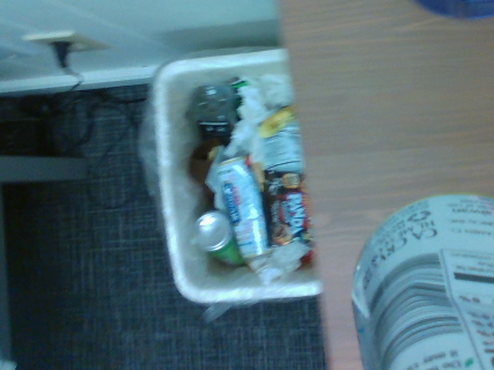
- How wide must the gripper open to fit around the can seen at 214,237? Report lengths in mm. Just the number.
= 52
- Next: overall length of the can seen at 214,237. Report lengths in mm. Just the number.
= 81
